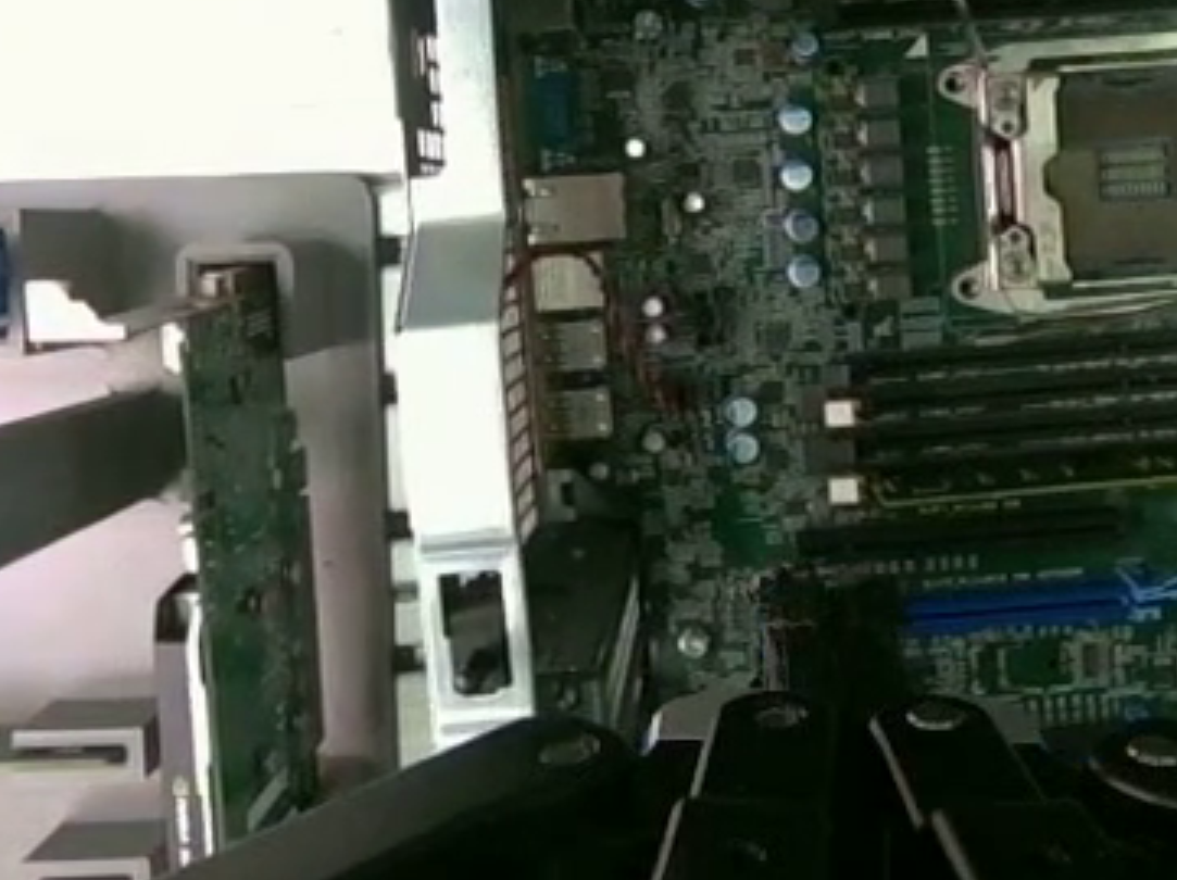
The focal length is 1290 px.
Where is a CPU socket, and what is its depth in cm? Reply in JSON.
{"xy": [1132, 167], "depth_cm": 34.8}
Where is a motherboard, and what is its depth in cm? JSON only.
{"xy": [1080, 259], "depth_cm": 34.9}
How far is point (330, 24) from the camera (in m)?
0.365
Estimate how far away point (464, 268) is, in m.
0.209
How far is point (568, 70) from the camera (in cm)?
34.4
